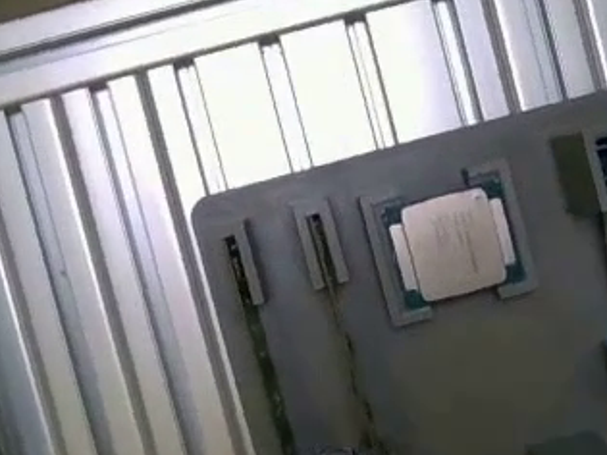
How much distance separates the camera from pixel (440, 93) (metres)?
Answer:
0.342m
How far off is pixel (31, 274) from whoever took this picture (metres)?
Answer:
0.347m
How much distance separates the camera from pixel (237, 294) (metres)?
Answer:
0.308m
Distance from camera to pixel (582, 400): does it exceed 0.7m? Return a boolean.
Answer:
false
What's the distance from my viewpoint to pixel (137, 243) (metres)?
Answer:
0.347m
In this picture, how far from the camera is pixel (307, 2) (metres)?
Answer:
0.343m
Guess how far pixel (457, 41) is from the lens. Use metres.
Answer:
0.344m
